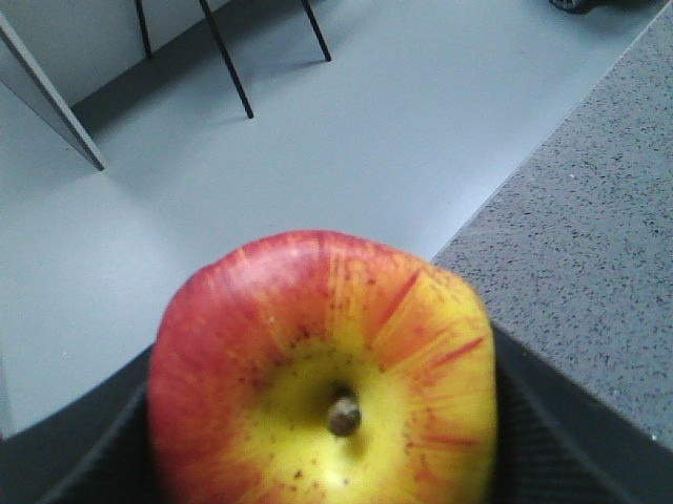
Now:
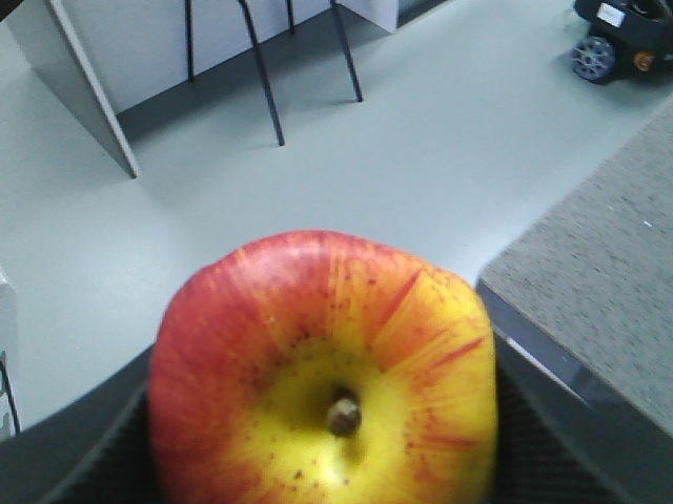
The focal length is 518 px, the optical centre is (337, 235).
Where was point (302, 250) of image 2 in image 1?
moved
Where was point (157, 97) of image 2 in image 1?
[116, 80]
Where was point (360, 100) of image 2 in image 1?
[328, 59]
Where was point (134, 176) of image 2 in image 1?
[101, 168]
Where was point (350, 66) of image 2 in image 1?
[314, 25]
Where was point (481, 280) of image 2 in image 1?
hidden
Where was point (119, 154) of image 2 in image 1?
[82, 147]
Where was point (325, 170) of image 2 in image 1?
[298, 139]
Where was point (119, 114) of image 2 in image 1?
[75, 106]
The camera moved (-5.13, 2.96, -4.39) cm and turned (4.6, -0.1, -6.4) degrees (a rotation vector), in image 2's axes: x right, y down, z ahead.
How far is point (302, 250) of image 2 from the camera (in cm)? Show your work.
Match in image 1: it moved, so can't triangulate
Estimated depth ≈ 8.9 cm
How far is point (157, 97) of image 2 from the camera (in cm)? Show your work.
Match in image 1: (116, 80)
Lens distortion: small
With the camera's turn undone = (116, 80) rotated by (-4.6, 0.1, 6.4) degrees = (138, 101)
Disparity in x = 138 - 157 = -19 px
Pixels from centre = 138 - 337 = -199 px
Depth = (focal length × move right - pixels from centre × move ahead) / disparity = (518 × (-5.13) - (-199) × (-4.39)) / (-19) = (-2657.34 - 873.61) / (-19) = -3530.95 / (-19) = 185.8 cm
